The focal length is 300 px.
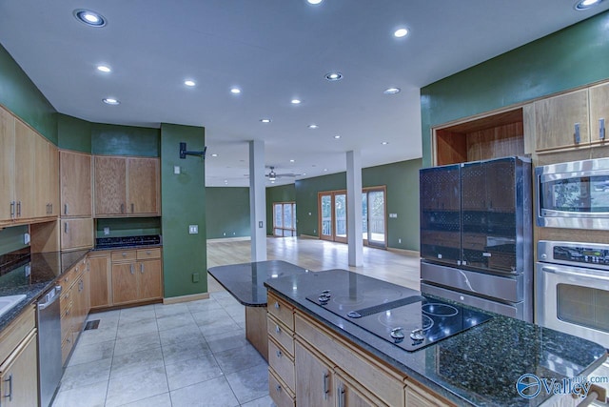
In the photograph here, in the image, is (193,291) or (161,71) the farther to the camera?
(193,291)

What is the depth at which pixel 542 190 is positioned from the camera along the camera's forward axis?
2.20m

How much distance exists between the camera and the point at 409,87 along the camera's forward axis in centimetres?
323

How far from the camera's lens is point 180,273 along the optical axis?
468cm

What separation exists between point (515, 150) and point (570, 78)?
81 cm

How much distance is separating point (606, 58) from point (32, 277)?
443 cm

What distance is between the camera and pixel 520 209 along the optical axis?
7.31ft

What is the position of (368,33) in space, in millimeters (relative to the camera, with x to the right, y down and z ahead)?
(468, -1233, 2211)

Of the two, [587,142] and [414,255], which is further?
[414,255]

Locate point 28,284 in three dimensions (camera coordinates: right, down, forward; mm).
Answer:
(-2021, 591, 2221)

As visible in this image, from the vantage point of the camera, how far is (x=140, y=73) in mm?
2816

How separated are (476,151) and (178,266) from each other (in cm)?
428

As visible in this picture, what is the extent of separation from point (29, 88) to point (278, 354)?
3.36m

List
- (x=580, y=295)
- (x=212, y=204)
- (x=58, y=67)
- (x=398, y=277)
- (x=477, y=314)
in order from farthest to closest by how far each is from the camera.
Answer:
(x=212, y=204), (x=398, y=277), (x=58, y=67), (x=580, y=295), (x=477, y=314)

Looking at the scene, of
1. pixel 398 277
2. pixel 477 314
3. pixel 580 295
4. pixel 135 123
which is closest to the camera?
pixel 477 314

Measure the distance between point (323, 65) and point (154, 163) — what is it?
10.8 ft

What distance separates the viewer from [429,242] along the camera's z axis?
9.23ft

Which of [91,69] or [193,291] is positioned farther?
[193,291]

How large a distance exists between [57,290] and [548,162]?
3938 millimetres

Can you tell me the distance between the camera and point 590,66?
80.4 inches

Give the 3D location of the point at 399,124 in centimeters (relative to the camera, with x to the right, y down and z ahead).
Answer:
(147, -123, 472)

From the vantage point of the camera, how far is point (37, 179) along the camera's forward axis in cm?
305

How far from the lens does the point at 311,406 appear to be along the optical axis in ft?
5.24
